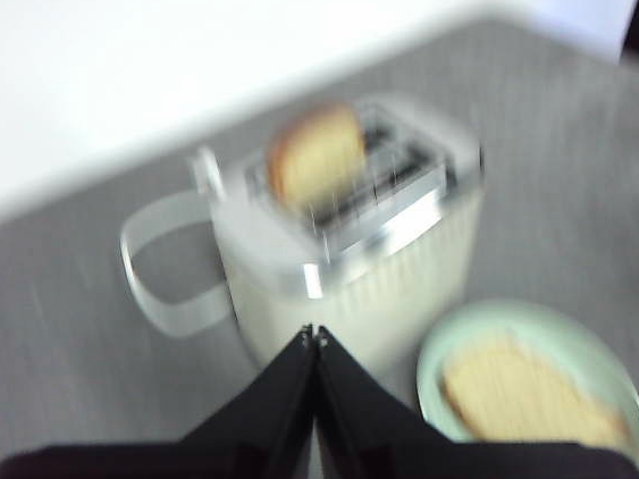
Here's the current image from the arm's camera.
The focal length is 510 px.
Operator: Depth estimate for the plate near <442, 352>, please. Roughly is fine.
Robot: 530 mm
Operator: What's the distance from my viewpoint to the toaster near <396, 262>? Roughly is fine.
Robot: 449 mm
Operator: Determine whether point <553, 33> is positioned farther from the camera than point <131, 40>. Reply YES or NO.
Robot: YES
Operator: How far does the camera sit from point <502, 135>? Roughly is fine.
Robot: 819 mm
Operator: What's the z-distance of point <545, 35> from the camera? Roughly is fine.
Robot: 1036 mm
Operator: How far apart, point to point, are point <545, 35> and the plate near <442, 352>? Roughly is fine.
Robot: 795 mm
